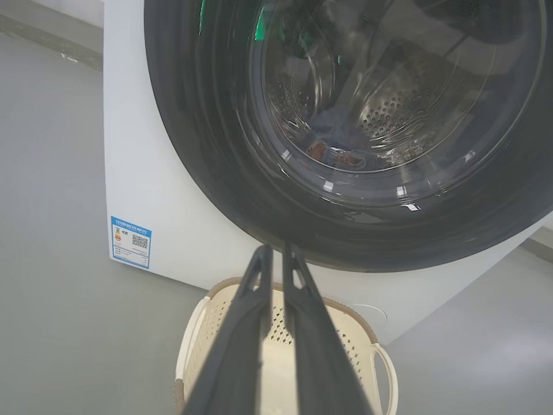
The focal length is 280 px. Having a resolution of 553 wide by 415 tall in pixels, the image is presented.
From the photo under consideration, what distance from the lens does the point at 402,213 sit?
15.16 inches

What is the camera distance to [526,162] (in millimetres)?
314

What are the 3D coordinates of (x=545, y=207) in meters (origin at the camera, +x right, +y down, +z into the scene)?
(0.324, -0.001, 0.319)

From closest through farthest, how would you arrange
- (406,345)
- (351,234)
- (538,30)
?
(538,30), (351,234), (406,345)

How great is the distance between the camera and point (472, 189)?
351 millimetres

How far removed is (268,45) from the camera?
31.9 cm

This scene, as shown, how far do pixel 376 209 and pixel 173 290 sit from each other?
0.397 metres

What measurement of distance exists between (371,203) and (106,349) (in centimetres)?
44.8

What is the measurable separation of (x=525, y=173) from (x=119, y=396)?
59.9 cm

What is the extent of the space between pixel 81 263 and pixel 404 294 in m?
0.568

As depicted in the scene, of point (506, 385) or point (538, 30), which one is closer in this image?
point (538, 30)

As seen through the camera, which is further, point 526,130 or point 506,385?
point 506,385

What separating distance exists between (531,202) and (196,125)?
417 millimetres

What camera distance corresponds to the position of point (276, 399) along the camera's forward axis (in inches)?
18.29

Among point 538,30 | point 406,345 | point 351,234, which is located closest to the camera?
point 538,30

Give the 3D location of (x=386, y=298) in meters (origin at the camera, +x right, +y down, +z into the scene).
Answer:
(0.197, 0.163, 0.490)

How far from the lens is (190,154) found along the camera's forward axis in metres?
0.376

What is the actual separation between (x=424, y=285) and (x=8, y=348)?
2.026 feet

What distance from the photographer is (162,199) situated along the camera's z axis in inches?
18.08

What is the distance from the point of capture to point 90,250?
52.0 centimetres

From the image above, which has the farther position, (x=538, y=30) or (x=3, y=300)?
(x=3, y=300)

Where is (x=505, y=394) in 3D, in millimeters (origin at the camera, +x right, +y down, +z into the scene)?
(620, 506, 693)

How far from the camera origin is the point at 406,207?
38.0 cm
